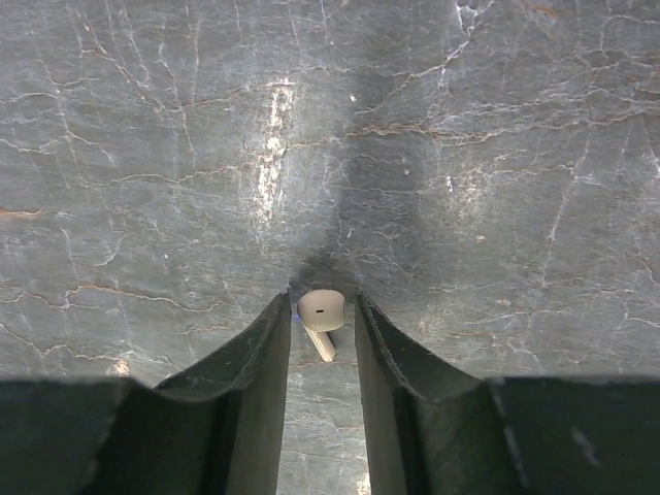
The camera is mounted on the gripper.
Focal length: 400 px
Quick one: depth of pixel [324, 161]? Approx. 13.5 centimetres
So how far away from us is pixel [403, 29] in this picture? Approx. 11.8 centimetres
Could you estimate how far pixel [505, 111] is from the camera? Approx. 12.2 centimetres
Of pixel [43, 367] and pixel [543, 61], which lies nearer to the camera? Pixel [543, 61]
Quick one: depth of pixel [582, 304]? Approx. 14.0 centimetres
